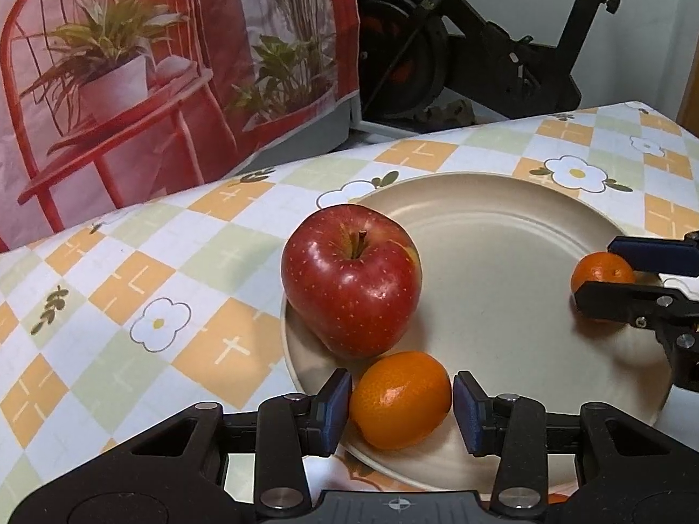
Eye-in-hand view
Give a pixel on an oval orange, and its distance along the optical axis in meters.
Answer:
(401, 400), 0.13 m
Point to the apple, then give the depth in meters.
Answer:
(352, 279), 0.16 m
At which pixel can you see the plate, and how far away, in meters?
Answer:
(517, 265), 0.23 m
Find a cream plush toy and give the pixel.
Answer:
I don't see a cream plush toy.
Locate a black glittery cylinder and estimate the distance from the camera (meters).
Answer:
I'd need a view that shows the black glittery cylinder, and this one doesn't.
